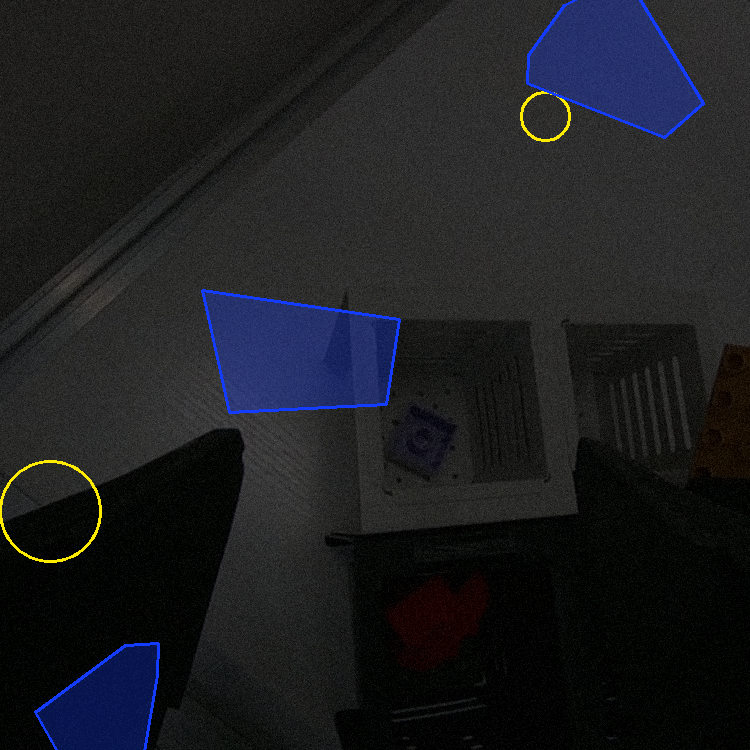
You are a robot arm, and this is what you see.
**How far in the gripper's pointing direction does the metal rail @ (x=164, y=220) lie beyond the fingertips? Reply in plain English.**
Looking down the gripper's axis, the fingertips are behind the metal rail @ (x=164, y=220) by 255 mm.

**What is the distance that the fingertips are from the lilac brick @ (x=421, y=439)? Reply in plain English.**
The distance separating the lilac brick @ (x=421, y=439) from the fingertips is 216 mm.

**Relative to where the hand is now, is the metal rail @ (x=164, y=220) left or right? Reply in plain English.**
In this image, the metal rail @ (x=164, y=220) sits on the gripper's left.

